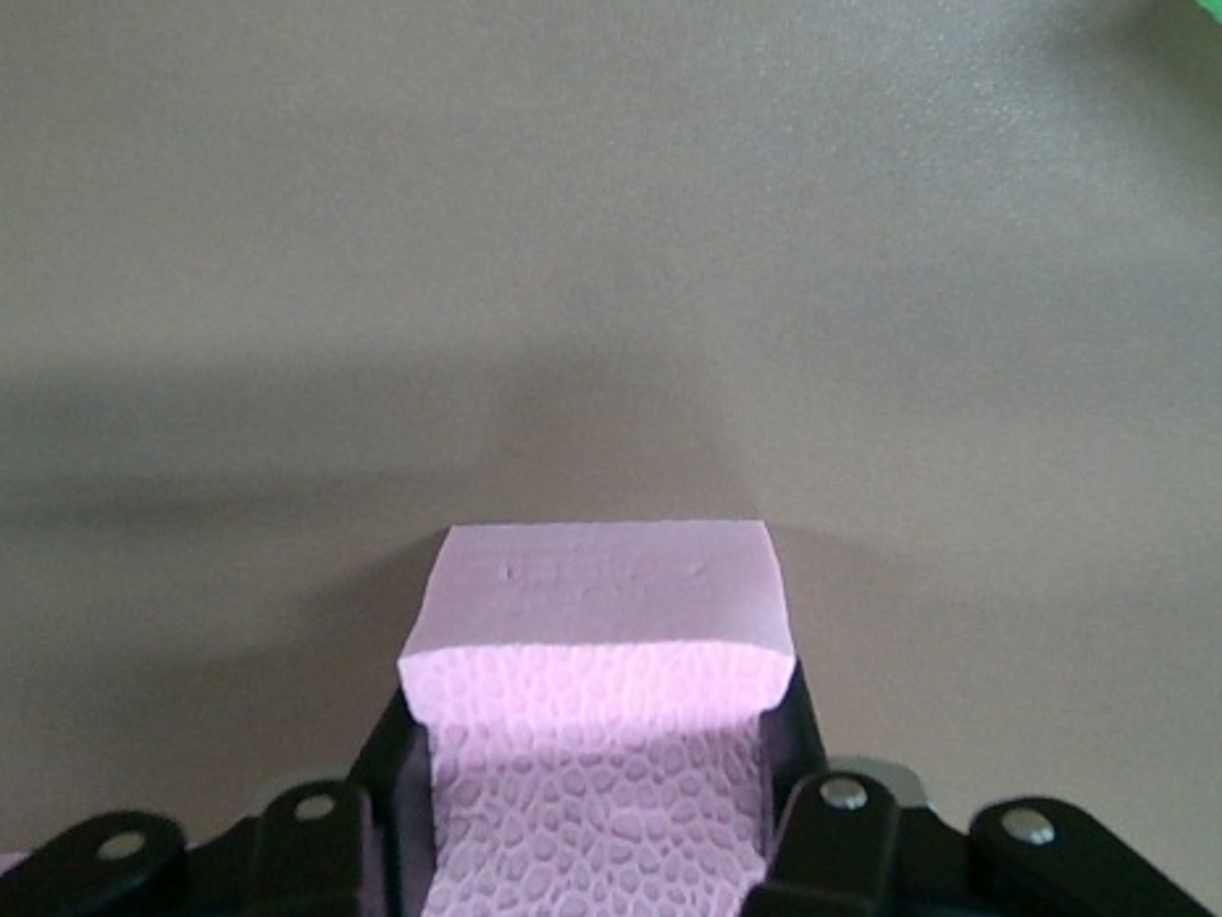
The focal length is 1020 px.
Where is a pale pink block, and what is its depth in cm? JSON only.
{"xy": [592, 668], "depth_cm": 13.2}
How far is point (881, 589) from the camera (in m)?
0.198
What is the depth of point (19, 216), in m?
0.187
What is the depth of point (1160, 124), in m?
0.187
